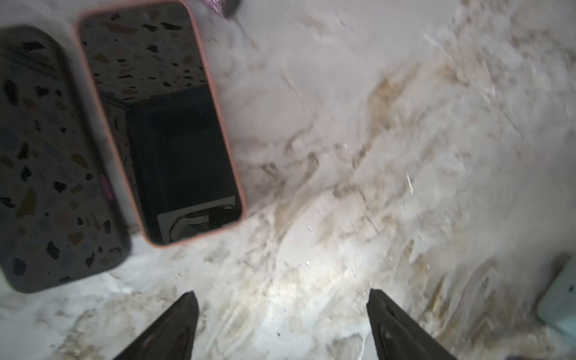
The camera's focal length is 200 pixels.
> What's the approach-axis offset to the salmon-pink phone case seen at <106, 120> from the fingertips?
Approximately 3.1 inches
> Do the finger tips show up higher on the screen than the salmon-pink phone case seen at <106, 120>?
No
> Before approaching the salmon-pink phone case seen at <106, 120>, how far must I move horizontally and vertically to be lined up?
Left by 4.5 inches, then up by 2.6 inches
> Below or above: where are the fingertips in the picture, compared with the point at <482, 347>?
Above
